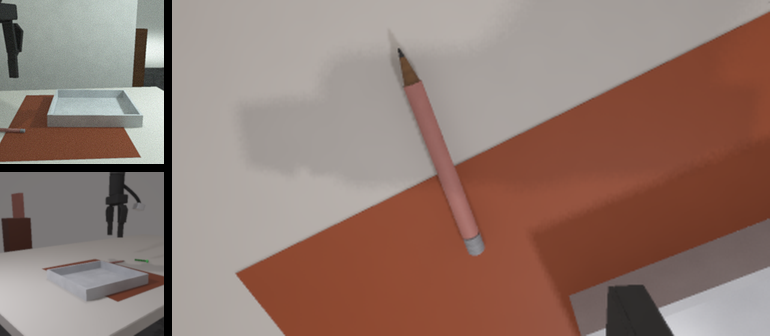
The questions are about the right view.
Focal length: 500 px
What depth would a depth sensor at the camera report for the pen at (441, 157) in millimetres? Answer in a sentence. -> The distance from the camera to the pen at (441, 157) is 213 mm.
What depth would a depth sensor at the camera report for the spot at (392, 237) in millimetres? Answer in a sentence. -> The distance from the camera to the spot at (392, 237) is 238 mm.
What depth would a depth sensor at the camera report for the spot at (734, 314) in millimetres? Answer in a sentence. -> The distance from the camera to the spot at (734, 314) is 253 mm.
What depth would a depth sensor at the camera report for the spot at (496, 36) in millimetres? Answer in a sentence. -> The distance from the camera to the spot at (496, 36) is 202 mm.
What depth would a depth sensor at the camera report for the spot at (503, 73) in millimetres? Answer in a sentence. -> The distance from the camera to the spot at (503, 73) is 208 mm.
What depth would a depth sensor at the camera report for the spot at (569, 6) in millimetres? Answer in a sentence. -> The distance from the camera to the spot at (569, 6) is 197 mm.
